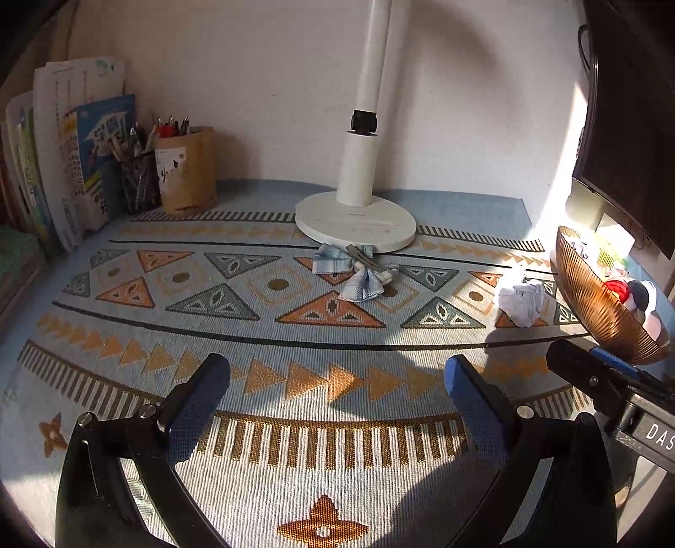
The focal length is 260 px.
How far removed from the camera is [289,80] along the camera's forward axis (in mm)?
290

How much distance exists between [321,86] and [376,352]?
0.356 meters

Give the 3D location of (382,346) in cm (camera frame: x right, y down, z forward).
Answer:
(3.5, 4.8, 18.3)

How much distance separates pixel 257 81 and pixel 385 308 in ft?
1.191

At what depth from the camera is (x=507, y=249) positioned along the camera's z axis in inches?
13.27

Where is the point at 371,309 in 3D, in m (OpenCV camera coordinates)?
(0.031, 0.024, 0.212)

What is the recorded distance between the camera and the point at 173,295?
20.0 centimetres

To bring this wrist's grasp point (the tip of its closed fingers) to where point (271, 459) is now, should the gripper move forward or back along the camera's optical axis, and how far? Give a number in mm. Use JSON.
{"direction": "back", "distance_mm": 18}

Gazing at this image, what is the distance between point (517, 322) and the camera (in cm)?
20.0

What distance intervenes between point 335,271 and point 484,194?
1.128ft

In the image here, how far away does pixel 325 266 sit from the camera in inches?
9.45

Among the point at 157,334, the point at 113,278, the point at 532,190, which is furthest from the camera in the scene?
the point at 532,190

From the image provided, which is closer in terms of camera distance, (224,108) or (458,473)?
(458,473)

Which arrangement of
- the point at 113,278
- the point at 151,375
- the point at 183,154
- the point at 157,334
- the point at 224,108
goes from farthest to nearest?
the point at 224,108 → the point at 183,154 → the point at 113,278 → the point at 157,334 → the point at 151,375

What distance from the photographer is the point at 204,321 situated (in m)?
0.183

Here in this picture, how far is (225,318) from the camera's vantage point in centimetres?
18.8

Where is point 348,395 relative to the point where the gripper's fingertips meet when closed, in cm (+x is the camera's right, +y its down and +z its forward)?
(0.9, 3.7, 2.0)

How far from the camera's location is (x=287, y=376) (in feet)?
0.514

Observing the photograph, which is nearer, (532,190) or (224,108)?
(224,108)

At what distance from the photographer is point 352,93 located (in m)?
0.304

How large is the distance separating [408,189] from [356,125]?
15.7cm

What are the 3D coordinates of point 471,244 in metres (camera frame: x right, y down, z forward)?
(0.193, -0.052, 0.327)

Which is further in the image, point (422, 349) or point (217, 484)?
point (422, 349)

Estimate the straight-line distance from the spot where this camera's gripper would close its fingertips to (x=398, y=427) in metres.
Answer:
0.065

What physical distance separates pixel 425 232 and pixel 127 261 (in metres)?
0.384

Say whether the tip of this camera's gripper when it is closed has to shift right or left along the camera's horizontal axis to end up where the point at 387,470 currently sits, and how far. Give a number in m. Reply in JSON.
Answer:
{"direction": "right", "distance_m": 0.029}

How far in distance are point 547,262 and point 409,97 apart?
345 mm
